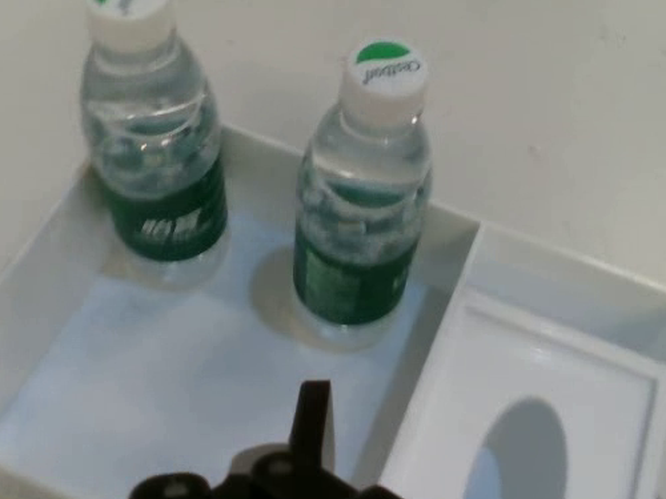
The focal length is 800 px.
**Question:** which one closer to camera, point x=223, y=341 or point x=196, y=145?
**Answer:** point x=196, y=145

**Question:** dist point x=223, y=341 to point x=53, y=185?
**Answer:** Looks like 0.148 m.

**Question:** Calculate the distance from point x=196, y=145 to point x=458, y=418.
**Answer:** Estimated: 0.167 m.

**Question:** What's farther from the viewpoint: point x=385, y=156 or point x=228, y=181?
**Answer:** Point x=228, y=181 is the farther one.

**Question:** Need the farther of point x=53, y=185 and point x=458, y=418 from the camera.
**Answer:** Looks like point x=53, y=185.

